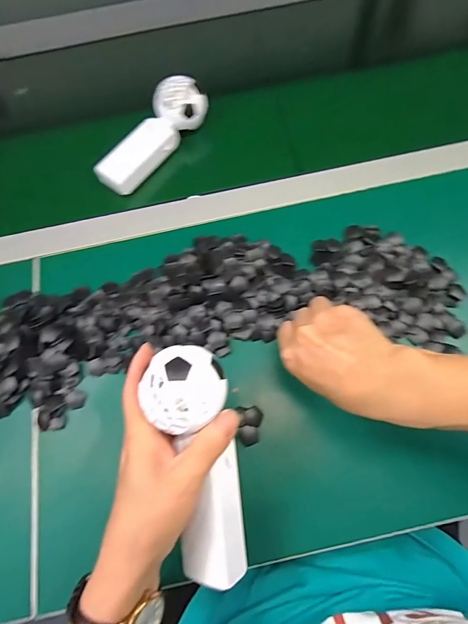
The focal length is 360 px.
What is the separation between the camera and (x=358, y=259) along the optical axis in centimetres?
38.8

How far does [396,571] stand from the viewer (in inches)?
12.94

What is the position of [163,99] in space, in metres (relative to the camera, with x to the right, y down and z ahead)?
(-0.089, -0.269, 0.446)

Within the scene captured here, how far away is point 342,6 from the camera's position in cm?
103.3

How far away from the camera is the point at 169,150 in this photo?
0.460 m

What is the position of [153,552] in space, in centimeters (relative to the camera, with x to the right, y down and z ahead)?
(-5.0, 14.9, 22.6)

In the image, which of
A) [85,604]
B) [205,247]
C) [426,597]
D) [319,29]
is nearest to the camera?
[85,604]

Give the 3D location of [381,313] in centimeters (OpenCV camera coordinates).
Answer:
(15.3, 0.2, 37.1)

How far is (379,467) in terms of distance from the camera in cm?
35.6

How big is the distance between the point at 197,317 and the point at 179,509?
185 millimetres

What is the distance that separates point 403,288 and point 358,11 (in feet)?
3.582

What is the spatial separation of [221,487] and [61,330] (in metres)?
0.235

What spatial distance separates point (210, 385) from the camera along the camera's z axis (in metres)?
0.251

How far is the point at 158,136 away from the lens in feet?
1.491

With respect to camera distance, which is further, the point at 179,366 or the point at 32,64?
the point at 32,64

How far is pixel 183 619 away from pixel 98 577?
0.725 feet

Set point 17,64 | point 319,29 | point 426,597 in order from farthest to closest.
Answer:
point 319,29 → point 17,64 → point 426,597

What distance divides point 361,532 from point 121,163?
1.583 feet

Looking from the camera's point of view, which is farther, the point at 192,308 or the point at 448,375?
the point at 192,308

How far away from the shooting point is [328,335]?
279 millimetres

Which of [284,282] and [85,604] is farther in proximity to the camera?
[284,282]

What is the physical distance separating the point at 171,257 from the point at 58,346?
0.152 metres

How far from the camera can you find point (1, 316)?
396 millimetres
